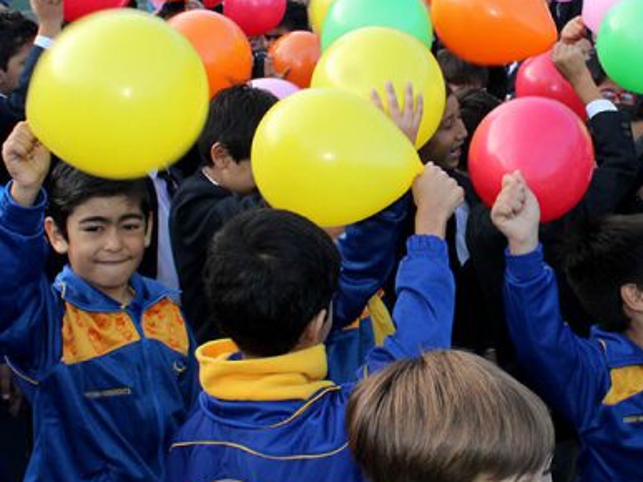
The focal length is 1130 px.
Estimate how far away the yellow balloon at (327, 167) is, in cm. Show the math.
Endpoints: (251, 162), (422, 163)
True span ≈ 35.2 cm
Span in the image = √((422 - 251)² + (163 - 162)²) = 171 px
Distance = focal length · true span / span in the image = 1130 · 35.2 / 171 = 232.6 cm
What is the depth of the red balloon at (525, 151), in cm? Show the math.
Endpoints: (467, 161), (595, 161)
True span ≈ 29.9 cm
Span in the image = 595 - 467 = 128 px
Distance = focal length · true span / span in the image = 1130 · 29.9 / 128 = 264.0 cm
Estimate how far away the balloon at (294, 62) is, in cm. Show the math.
Endpoints: (301, 30), (301, 88)
True span ≈ 22.3 cm
Span in the image = 88 - 30 = 58 px
Distance = focal length · true span / span in the image = 1130 · 22.3 / 58 = 434.5 cm
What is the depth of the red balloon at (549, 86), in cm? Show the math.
Endpoints: (514, 80), (584, 104)
True span ≈ 26.2 cm
Span in the image = √((584 - 514)² + (104 - 80)²) = 74 px
Distance = focal length · true span / span in the image = 1130 · 26.2 / 74 = 400.1 cm
